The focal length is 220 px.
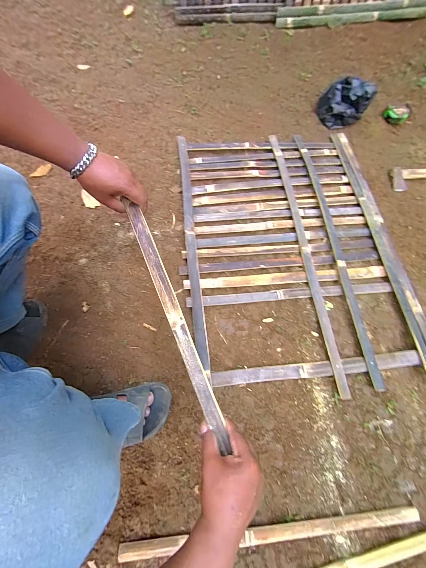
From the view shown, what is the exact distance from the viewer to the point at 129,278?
2.185ft

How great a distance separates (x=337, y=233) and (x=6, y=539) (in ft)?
2.842

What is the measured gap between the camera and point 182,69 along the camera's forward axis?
100.2 centimetres

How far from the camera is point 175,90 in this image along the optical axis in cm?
95.7

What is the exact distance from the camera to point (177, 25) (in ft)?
3.688

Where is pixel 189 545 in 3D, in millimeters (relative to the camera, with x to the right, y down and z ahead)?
(-27, 306, 262)

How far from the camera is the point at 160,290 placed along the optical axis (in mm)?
409

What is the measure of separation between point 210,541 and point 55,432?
23.4 cm

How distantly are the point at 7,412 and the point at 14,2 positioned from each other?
2.106 metres

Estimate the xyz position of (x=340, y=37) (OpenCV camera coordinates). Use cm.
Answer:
(63.3, -122.0, 110.8)

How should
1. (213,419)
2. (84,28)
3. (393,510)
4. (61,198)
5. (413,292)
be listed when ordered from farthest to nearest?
1. (84,28)
2. (61,198)
3. (413,292)
4. (393,510)
5. (213,419)

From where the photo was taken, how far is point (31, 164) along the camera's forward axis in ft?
2.638

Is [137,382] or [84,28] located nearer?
[137,382]

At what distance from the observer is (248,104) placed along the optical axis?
0.946 metres

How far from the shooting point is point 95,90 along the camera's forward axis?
0.956 meters

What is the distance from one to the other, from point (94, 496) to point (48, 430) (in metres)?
0.062

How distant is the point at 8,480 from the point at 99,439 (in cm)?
7.5

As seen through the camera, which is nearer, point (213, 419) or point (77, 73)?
point (213, 419)

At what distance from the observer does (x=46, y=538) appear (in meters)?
0.143

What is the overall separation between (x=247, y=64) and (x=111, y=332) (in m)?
1.298

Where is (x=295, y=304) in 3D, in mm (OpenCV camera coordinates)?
(241, 61, 655)

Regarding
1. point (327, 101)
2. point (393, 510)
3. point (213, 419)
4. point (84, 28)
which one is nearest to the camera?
point (213, 419)

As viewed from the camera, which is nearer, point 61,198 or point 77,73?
point 61,198
